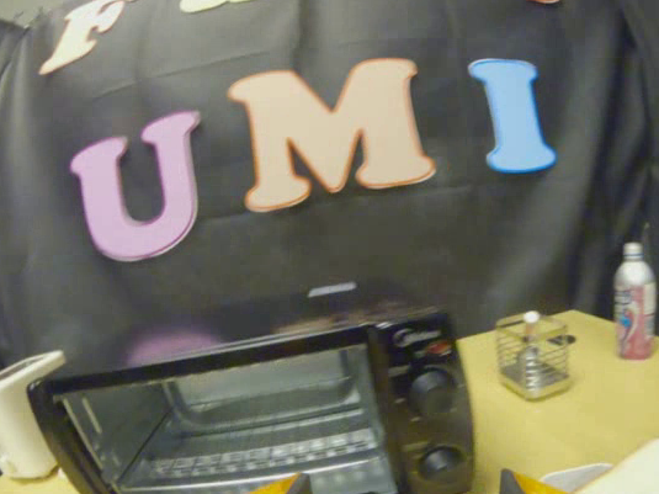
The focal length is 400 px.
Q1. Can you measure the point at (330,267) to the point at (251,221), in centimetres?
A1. 18.1

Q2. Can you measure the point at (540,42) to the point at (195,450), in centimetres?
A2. 111.3

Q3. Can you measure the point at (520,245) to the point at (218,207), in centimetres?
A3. 60.9

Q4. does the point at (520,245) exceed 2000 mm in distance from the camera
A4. no

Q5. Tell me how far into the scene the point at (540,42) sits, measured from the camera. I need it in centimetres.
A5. 76.7

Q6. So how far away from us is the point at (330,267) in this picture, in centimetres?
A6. 75.9

